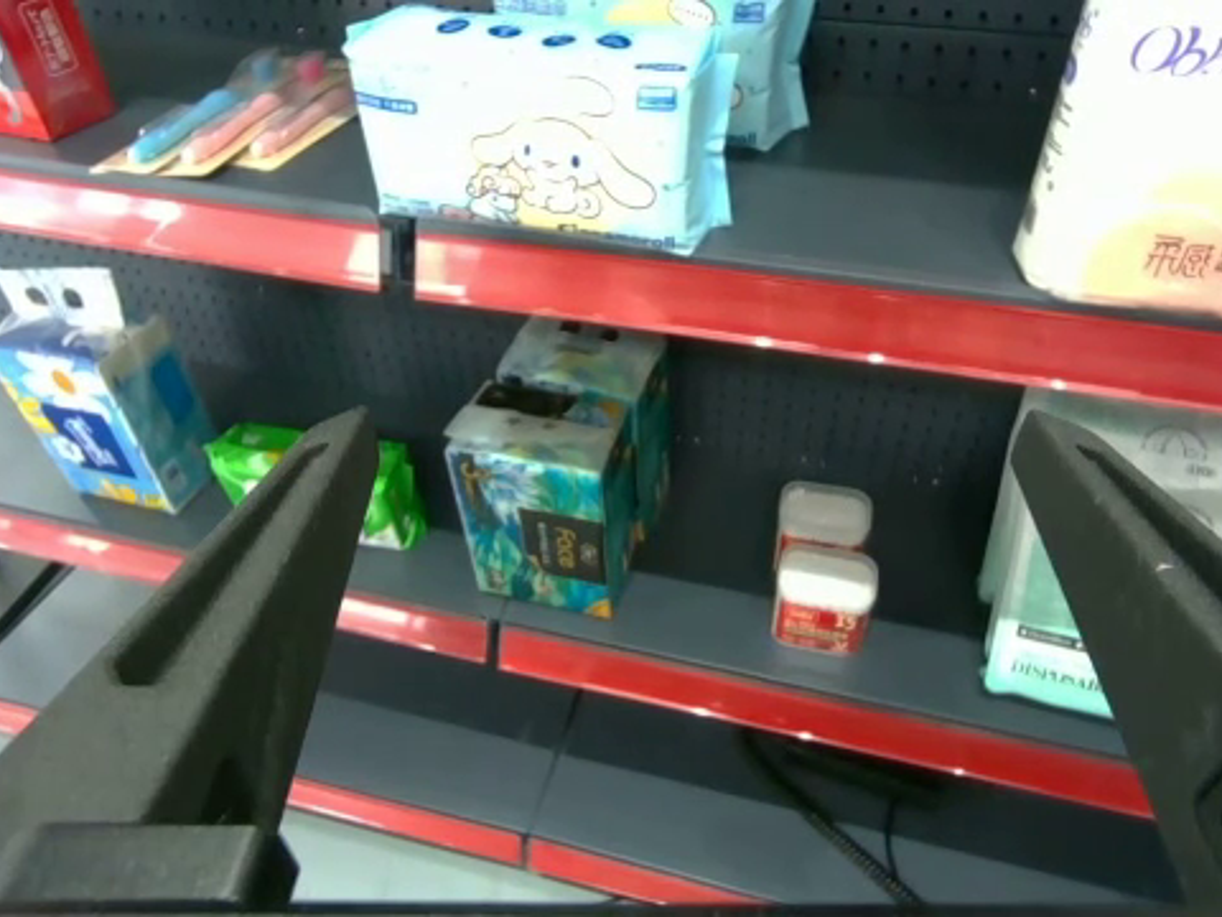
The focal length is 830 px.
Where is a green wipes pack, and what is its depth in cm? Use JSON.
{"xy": [245, 454], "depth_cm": 77.3}
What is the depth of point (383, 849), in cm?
108.3
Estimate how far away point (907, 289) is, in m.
0.45
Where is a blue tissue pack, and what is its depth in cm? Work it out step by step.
Position in the image: (546, 123)
Opposite edges: (359, 114), (722, 144)
Size in the image = sqrt((722 - 359)^2 + (144 - 114)^2) = 364 px
True size: about 20.5 cm
Depth = focal length * true size / size in the image = 830 * 20.5 / 364 = 46.7 cm
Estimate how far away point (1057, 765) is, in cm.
68.3
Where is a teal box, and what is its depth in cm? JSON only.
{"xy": [540, 457], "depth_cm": 65.4}
